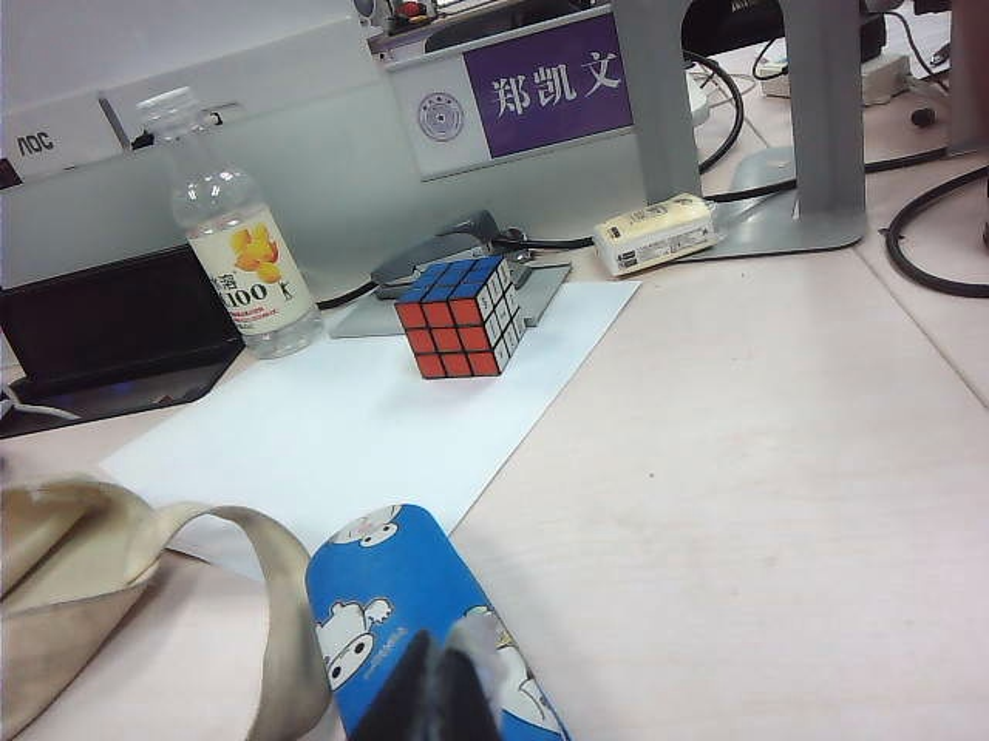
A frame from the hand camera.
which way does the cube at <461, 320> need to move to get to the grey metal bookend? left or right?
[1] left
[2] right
2
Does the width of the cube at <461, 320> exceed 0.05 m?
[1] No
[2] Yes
2
